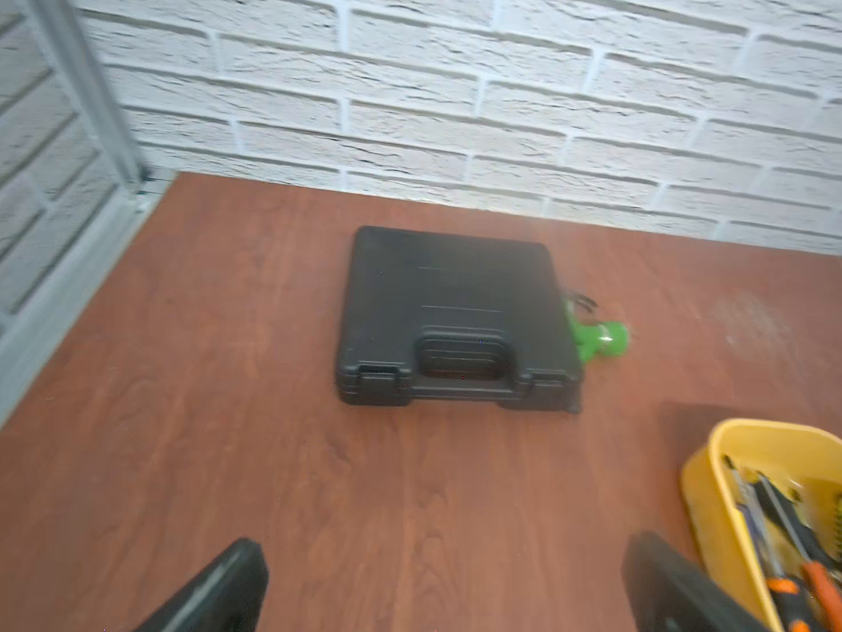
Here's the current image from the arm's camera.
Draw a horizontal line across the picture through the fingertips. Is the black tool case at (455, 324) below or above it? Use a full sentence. In the picture, the black tool case at (455, 324) is above the fingertips.
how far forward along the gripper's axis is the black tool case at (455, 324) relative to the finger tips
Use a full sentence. Measured along the approach axis, the fingertips are short of the black tool case at (455, 324) by 27.0cm.
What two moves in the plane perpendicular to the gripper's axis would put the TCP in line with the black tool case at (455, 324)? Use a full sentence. The sideways and vertical offset from the gripper's axis to the black tool case at (455, 324) is 0.6cm right and 7.5cm down.
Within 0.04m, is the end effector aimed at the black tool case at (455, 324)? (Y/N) N
